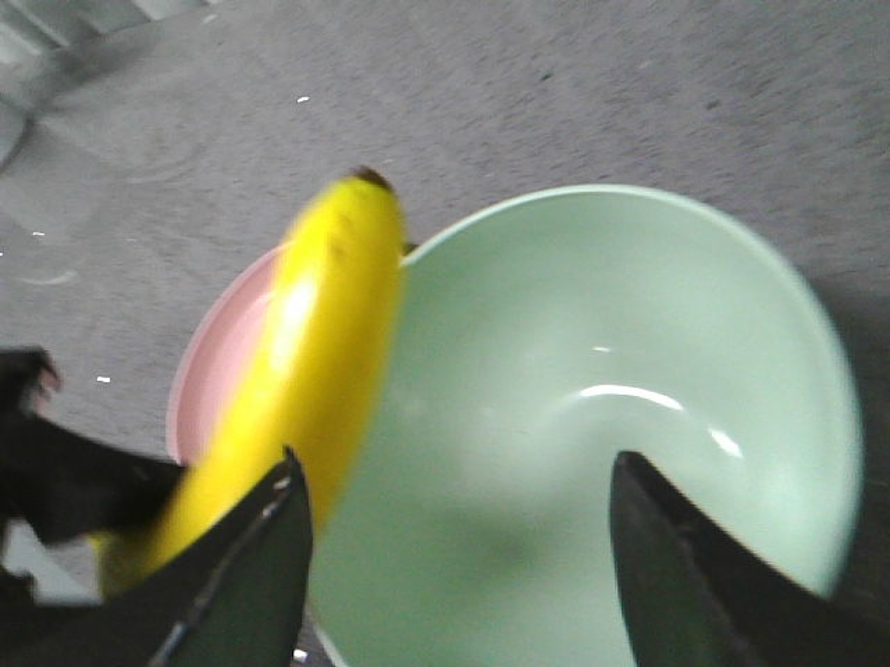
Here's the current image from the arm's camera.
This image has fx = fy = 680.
> Can you tell me the distance from the gripper's fingers to the banana, in cm? Answer in a sentence.
Distance from the claw tips to the banana is estimated at 7.8 cm.
> Quick one: is the pink plate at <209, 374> leftward of the tool tip? Write 1 for yes and 0 for no.
1
> How far is the bowl at <586, 323> laterally from where the fingertips are, in cm? Answer in a sentence.
The TCP must translate sideways to align with the bowl at <586, 323>, by 6.1 cm right.
